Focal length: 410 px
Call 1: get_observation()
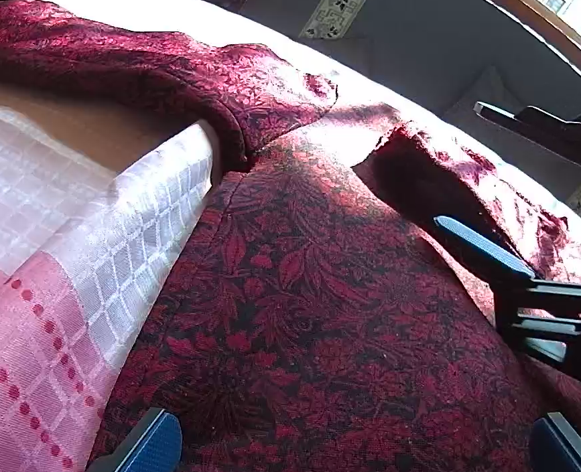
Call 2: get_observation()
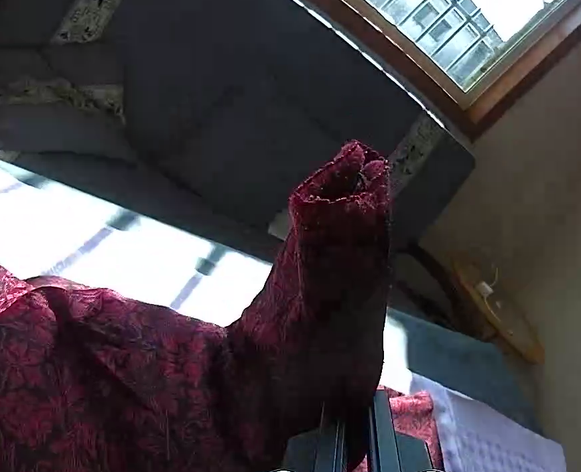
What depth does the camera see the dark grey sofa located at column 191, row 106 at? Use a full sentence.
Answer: The camera's distance to the dark grey sofa located at column 191, row 106 comes out to 1018 mm.
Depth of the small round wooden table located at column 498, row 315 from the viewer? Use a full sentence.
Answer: The camera is separated from the small round wooden table located at column 498, row 315 by 1268 mm.
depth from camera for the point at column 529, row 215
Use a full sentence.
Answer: The point at column 529, row 215 is at a depth of 1668 mm.
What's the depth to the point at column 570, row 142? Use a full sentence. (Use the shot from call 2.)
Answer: The depth of the point at column 570, row 142 is 1468 mm.
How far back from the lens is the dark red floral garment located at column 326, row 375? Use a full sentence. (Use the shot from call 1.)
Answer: From the look of it, the dark red floral garment located at column 326, row 375 is 129 mm from the camera.
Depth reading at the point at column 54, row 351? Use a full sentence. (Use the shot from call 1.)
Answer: The estimated depth of the point at column 54, row 351 from the camera is 96 mm.
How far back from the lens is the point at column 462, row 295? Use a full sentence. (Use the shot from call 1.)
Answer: In camera coordinates, the point at column 462, row 295 has a depth of 186 mm.
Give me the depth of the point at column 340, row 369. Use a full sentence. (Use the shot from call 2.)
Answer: The point at column 340, row 369 has a depth from the camera of 109 mm.
